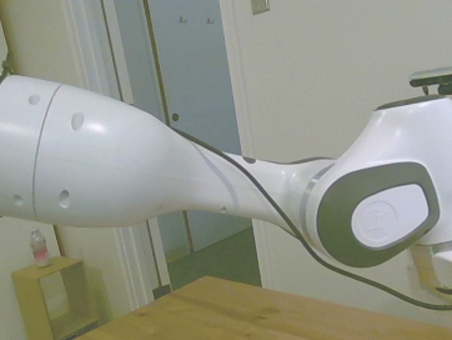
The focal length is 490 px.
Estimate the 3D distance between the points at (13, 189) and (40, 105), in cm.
6.1
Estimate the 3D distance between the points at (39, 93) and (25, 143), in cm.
4.1
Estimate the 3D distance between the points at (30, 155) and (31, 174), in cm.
1.3
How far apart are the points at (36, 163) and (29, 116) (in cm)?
3.2
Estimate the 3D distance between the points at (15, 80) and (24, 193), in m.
0.082
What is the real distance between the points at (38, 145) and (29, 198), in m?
0.038
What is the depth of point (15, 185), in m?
0.337
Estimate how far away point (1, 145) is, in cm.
32.7
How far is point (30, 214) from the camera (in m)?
0.358
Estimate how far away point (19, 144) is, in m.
0.330
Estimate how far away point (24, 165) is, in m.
0.333
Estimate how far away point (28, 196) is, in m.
0.344
